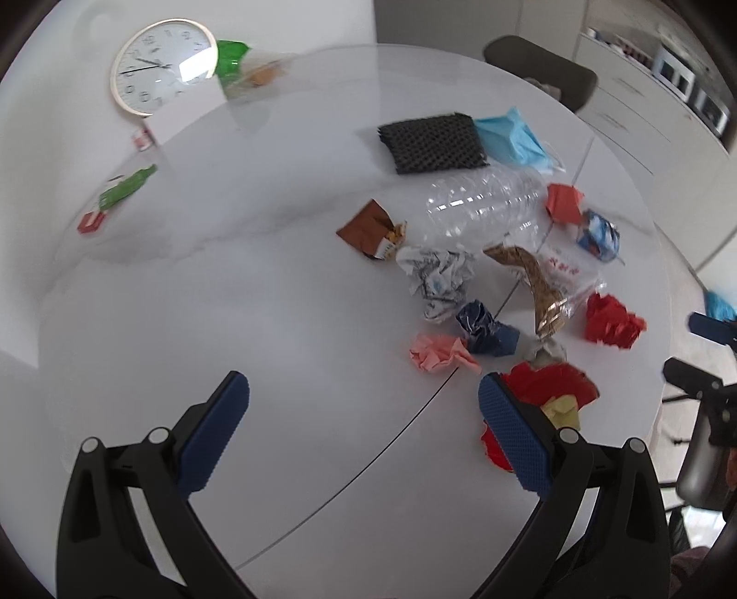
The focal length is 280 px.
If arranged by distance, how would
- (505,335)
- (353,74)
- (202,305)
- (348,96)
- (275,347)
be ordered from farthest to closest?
(353,74), (348,96), (202,305), (275,347), (505,335)

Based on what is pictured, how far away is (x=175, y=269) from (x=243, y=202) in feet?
0.384

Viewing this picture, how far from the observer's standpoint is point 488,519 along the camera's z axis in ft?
0.520

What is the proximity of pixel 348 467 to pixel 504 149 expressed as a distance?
0.395 m

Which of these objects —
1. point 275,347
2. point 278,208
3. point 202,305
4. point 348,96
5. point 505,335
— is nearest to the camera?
point 505,335

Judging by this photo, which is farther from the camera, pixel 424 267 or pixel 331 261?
pixel 331 261

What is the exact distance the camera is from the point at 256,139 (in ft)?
1.249

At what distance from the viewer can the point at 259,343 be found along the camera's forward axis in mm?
236

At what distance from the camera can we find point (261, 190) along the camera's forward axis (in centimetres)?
32.1

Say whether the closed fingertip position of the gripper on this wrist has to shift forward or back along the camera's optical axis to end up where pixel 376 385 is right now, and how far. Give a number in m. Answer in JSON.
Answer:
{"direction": "forward", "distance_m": 0.085}

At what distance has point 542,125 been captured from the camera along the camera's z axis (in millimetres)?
371

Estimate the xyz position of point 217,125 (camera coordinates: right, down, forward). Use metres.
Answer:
(-0.291, -0.349, 0.434)

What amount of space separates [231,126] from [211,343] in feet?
1.392

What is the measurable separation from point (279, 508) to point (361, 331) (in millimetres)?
166

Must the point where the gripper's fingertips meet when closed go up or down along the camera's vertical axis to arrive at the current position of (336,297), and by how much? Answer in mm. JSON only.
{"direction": "up", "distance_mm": 37}

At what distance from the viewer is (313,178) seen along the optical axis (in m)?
0.321

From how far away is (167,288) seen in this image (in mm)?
270

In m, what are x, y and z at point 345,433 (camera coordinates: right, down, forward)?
(-0.013, 0.102, 0.201)

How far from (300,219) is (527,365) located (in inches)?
10.08

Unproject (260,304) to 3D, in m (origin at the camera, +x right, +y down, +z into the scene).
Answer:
(-0.095, 0.004, 0.252)

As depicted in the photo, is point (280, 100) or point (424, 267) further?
point (280, 100)

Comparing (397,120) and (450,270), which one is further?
(397,120)

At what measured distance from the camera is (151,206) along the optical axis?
1.127 feet

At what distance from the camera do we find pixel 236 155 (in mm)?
366

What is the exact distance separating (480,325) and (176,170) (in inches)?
20.17

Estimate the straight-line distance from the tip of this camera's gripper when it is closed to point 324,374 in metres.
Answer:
0.099

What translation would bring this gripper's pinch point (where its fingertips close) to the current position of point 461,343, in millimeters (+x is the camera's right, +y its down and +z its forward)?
(72, -4, 67)
